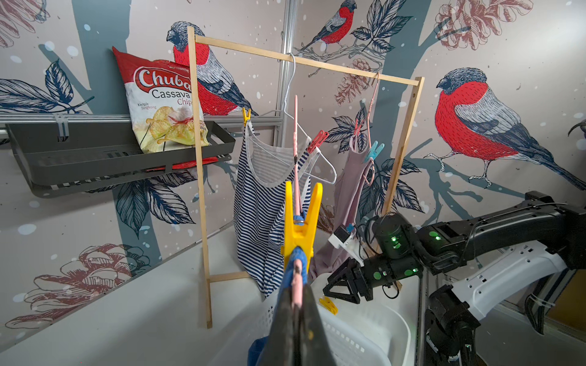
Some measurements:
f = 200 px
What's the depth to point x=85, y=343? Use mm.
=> Approximately 433 mm.
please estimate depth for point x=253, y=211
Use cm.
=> 63.9 cm, roughly.
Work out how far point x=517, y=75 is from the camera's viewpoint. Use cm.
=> Roughly 56.4 cm.
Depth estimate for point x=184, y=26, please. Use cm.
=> Around 57.0 cm.
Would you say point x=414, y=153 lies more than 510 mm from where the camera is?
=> Yes
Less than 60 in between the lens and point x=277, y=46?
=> Yes
